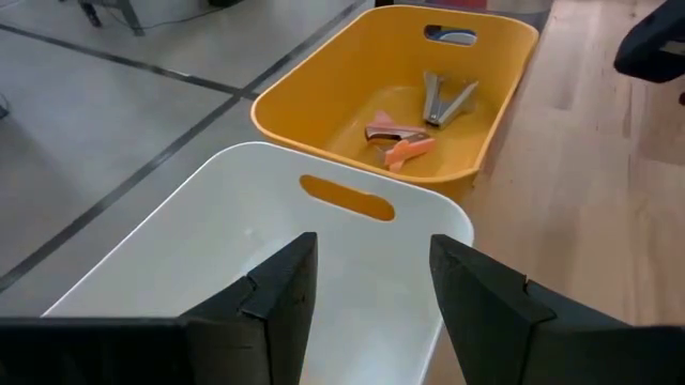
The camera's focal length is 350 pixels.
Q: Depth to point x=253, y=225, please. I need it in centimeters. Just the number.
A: 23.0
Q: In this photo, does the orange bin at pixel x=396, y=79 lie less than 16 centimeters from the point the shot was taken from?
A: No
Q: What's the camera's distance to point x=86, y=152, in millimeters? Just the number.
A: 1767
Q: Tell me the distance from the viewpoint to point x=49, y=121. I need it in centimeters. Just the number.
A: 200.5
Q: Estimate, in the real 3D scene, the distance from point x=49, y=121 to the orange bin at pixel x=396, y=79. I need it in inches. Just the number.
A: 96.3
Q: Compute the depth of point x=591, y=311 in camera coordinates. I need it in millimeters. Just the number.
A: 62
